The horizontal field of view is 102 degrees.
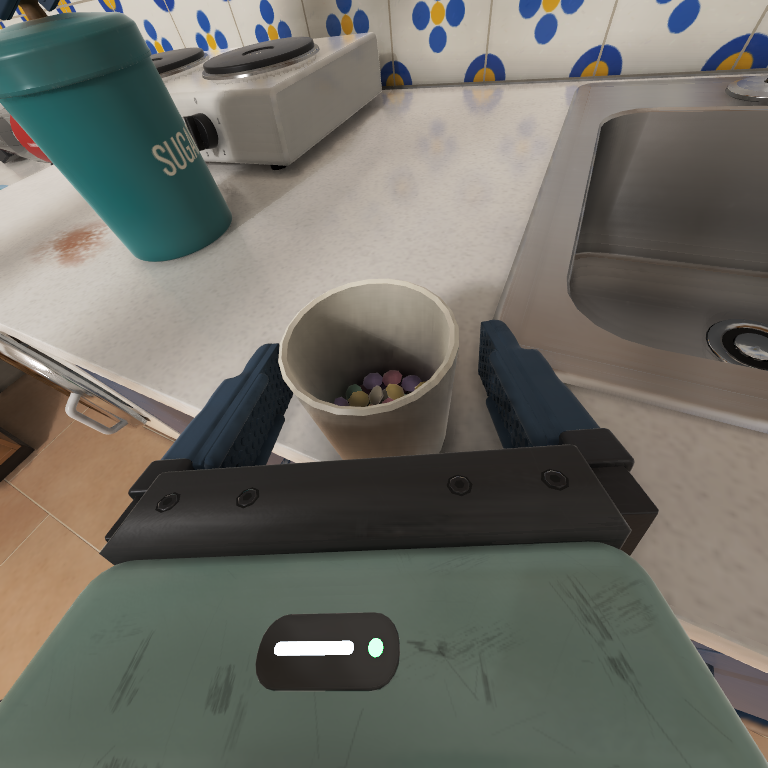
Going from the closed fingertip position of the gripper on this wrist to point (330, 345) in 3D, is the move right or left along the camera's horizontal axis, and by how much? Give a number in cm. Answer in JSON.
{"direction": "left", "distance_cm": 2.3}

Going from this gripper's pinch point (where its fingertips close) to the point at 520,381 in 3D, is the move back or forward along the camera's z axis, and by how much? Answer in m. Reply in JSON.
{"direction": "back", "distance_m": 0.052}

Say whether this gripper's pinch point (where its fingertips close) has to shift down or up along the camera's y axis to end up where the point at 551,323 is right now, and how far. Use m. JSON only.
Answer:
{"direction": "up", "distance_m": 0.024}

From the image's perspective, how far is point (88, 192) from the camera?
246 millimetres

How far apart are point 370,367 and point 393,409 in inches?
3.09

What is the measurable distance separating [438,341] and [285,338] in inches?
2.35

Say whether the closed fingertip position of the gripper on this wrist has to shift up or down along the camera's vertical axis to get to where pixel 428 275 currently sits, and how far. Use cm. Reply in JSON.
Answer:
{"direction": "up", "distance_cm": 6.9}

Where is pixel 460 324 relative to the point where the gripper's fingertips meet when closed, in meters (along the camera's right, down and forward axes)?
(0.051, -0.026, 0.048)

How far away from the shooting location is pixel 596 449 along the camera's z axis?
0.073 meters

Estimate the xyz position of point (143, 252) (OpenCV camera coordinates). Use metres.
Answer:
(-0.224, -0.122, 0.287)

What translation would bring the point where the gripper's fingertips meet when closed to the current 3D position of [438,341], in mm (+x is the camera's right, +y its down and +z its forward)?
(24, -4, -27)

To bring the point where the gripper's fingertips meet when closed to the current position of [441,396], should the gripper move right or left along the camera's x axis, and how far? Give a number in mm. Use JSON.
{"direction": "right", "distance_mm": 21}

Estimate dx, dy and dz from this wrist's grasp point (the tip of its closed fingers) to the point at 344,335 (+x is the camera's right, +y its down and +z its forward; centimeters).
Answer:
(-1.7, -0.9, -1.0)

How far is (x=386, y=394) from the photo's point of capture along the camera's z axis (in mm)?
161

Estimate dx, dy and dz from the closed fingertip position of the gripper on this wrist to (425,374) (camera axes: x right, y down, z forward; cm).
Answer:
(2.3, 0.8, 0.4)

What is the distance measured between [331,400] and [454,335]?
0.252ft

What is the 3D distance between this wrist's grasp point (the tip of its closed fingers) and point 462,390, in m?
0.052

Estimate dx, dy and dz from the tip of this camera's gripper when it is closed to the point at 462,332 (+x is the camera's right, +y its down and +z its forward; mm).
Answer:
(52, -20, 44)

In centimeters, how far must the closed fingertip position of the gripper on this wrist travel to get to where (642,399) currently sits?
13.3

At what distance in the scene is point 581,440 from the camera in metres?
0.075
